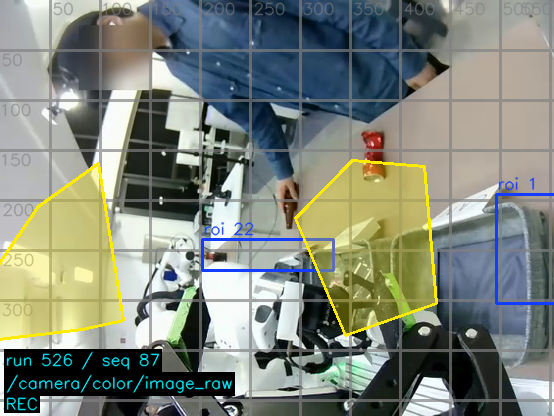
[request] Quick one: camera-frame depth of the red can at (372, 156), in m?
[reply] I'd say 0.753 meters.
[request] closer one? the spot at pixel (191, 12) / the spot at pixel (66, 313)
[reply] The closer one is the spot at pixel (191, 12).
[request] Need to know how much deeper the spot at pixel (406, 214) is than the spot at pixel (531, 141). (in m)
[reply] About 0.290 meters further away.
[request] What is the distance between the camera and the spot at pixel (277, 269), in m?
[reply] The depth is 1.169 meters.
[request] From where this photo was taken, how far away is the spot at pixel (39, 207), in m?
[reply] It's 2.299 meters away.
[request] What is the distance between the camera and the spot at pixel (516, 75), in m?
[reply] The depth is 0.400 meters.
